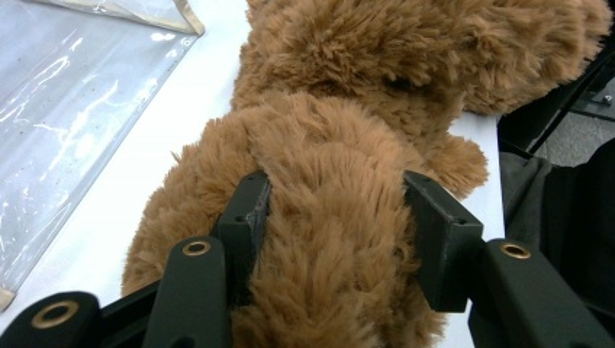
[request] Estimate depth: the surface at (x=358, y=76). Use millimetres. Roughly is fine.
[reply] approx. 138 mm
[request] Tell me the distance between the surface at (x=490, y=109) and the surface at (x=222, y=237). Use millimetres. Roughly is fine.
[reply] approx. 237 mm
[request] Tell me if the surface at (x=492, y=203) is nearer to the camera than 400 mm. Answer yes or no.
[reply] yes
